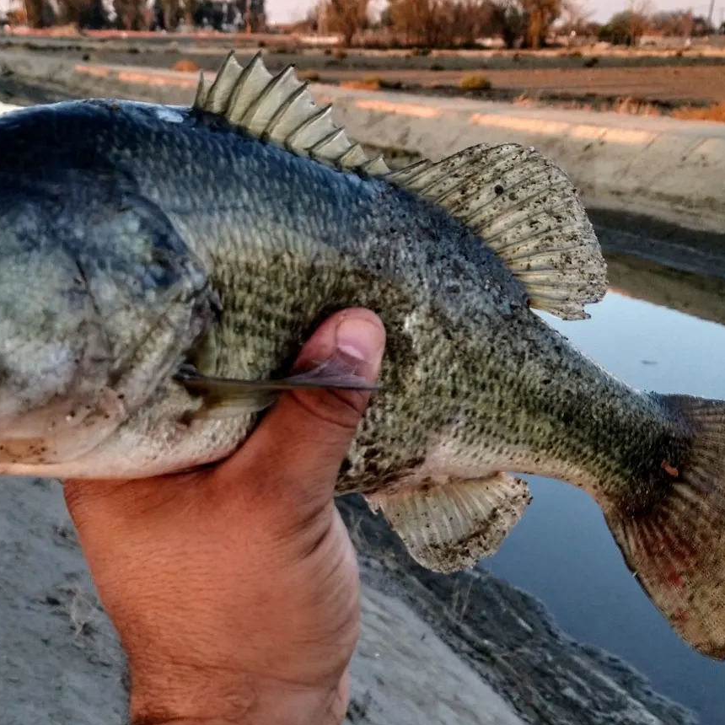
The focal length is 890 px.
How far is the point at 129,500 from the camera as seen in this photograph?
208cm

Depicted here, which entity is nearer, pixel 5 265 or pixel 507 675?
pixel 5 265

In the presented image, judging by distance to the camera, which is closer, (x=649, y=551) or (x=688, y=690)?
(x=649, y=551)

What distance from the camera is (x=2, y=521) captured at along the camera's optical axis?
4.85m

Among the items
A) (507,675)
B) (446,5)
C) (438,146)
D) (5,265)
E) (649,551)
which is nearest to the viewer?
(5,265)

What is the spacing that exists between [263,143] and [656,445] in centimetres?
165

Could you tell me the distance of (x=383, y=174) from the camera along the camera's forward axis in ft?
8.01

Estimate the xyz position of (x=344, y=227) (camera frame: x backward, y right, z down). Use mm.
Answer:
(-2282, -47, -349)

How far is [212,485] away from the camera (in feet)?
6.56

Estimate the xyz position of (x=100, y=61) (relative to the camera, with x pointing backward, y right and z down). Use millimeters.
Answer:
(-50958, -15337, -17654)

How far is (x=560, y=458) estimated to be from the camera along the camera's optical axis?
279 cm

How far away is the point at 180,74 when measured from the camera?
38842 mm

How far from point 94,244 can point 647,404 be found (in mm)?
1882

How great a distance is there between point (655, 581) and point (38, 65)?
49.9 m

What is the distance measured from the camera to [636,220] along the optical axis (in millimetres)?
17027

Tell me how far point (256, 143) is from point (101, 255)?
55cm

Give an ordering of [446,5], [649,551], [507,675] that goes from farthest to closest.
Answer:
1. [446,5]
2. [507,675]
3. [649,551]

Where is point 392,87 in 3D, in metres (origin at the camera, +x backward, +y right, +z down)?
(-34.93, 1.19, -10.96)

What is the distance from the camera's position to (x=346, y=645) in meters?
2.17

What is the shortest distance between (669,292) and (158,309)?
13.0 metres

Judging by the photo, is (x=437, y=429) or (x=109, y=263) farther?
(x=437, y=429)

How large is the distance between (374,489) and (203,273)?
891 mm

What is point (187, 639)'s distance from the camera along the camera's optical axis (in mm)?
2011
